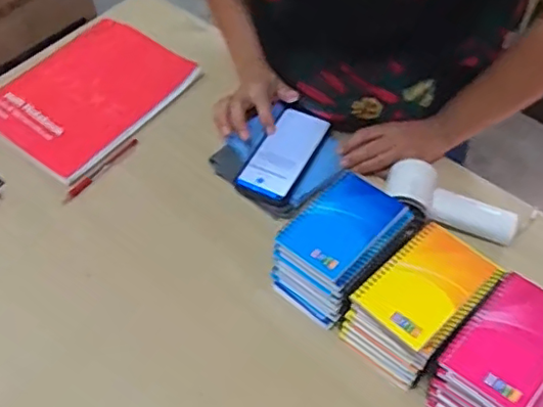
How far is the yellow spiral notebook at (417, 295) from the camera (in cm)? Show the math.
Opposite edges: (466, 243), (386, 329)
Real size across the line of sight ~ 12.1 cm
Size in pixels = sqrt((466 - 386)**2 + (329 - 243)**2) = 117 px
Focal length ~ 580 px
Distance = focal length * real size / size in pixels = 580 * 12.1 / 117 = 60.0 cm
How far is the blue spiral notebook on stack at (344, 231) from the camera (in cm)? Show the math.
Opposite edges: (302, 271), (383, 191)
Real size across the line of sight ~ 12.9 cm
Size in pixels = sqrt((383 - 302)**2 + (271 - 191)**2) = 114 px
Distance = focal length * real size / size in pixels = 580 * 12.9 / 114 = 65.6 cm
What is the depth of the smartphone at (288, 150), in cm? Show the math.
Opposite edges: (308, 113), (255, 198)
Real size across the line of sight ~ 13.7 cm
Size in pixels = sqrt((308 - 255)**2 + (198 - 113)**2) = 100 px
Distance = focal length * real size / size in pixels = 580 * 13.7 / 100 = 79.5 cm
